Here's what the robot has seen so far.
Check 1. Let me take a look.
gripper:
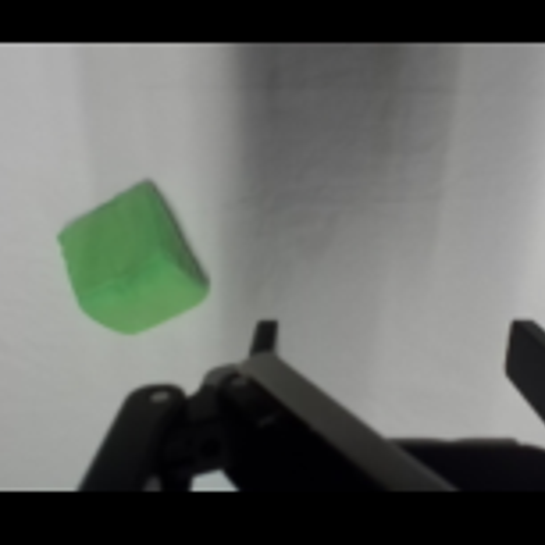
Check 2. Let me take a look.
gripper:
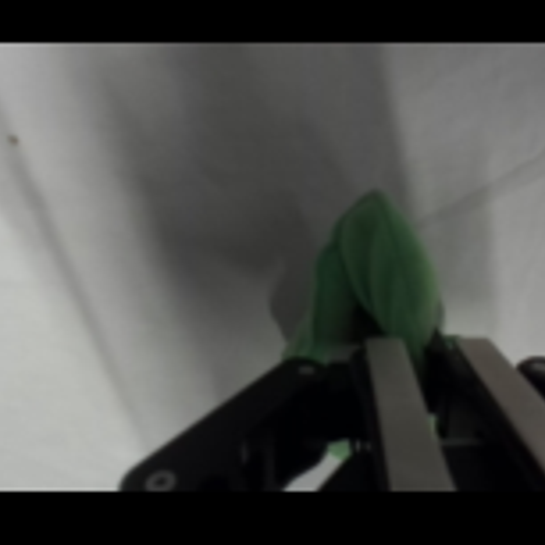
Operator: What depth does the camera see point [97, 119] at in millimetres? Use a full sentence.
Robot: The distance from the camera to point [97, 119] is 167mm.
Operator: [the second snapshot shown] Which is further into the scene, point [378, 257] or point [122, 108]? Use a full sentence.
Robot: Ranking point [378, 257] and point [122, 108] by depth, the farther comes out as point [122, 108].
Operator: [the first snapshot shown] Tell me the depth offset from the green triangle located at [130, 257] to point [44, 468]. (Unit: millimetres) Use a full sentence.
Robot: Depth-wise, point [44, 468] exceeds the green triangle located at [130, 257] by 118mm.
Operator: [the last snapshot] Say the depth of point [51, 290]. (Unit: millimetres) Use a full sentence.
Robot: Seen from the camera, point [51, 290] lies at a depth of 188mm.
